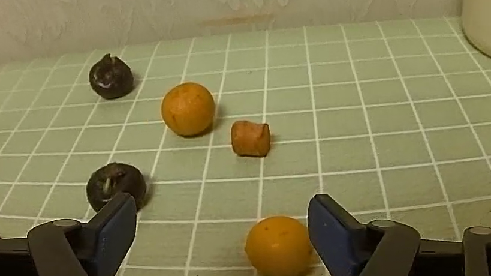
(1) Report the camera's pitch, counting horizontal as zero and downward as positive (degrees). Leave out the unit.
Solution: 39
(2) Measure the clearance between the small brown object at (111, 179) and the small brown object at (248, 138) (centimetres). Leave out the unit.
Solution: 6.2
